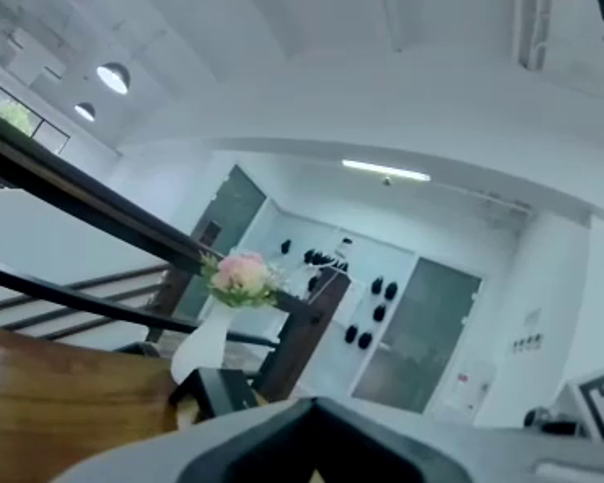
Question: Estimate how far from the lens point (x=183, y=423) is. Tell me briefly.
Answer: 0.357 meters from the camera.

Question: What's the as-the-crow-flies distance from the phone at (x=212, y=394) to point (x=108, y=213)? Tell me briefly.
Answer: Just about 0.434 meters.

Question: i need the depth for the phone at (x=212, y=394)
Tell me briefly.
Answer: 0.365 meters or so.

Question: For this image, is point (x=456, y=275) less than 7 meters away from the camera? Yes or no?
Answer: Yes

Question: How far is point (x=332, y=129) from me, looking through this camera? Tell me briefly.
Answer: Approximately 2.104 meters.

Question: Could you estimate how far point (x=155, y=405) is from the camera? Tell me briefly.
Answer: Depth: 0.368 meters.

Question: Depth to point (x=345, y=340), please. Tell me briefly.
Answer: Maybe 3.333 meters.

